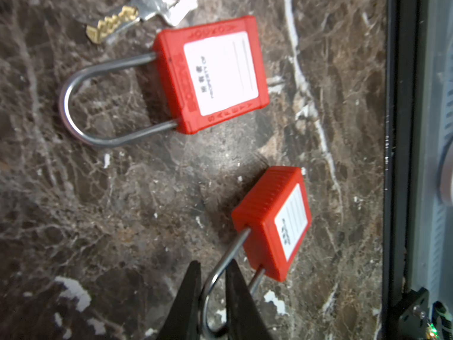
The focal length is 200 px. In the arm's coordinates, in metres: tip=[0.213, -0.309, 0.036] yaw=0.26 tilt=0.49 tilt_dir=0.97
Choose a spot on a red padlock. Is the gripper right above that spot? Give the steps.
Red padlock: pixel (271, 224)
Spot straight below the gripper: (195, 243)
Error right in the picture ≈ 0.030 m
Error up in the picture ≈ 0.019 m
Picture right, in the arm's axes = (cos(yaw), sin(yaw)) = (cos(0.26), sin(0.26)) = (0.966, 0.257)
Picture up, in the arm's axes = (-sin(yaw), cos(yaw)) = (-0.257, 0.966)
Move = error right × picture right + error up × picture up = 0.030 × (0.966, 0.257) + 0.019 × (-0.257, 0.966) = (0.024, 0.026) m
New position = tip + move = (0.213, -0.309) + (0.024, 0.026) = (0.237, -0.283) m
Distance to move = √(0.024² + 0.026²) = 0.035 m
Lined up (within 0.02 m)? 0.035 ≥ 0.02, so no
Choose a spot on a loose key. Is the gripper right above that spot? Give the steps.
Loose key: pixel (115, 22)
Spot straight below the gripper: (195, 243)
Error right in the picture ≈ -0.033 m
Error up in the picture ≈ 0.104 m
Picture right, in the arm's axes = (cos(yaw), sin(yaw)) = (cos(0.26), sin(0.26)) = (0.966, 0.257)
Picture up, in the arm's axes = (-sin(yaw), cos(yaw)) = (-0.257, 0.966)
Move = error right × picture right + error up × picture up = -0.033 × (0.966, 0.257) + 0.104 × (-0.257, 0.966) = (-0.059, 0.092) m
New position = tip + move = (0.213, -0.309) + (-0.059, 0.092) = (0.154, -0.217) m
Distance to move = √((-0.059)² + 0.092²) = 0.109 m
Lined up (within 0.02 m)? 0.109 ≥ 0.02, so no
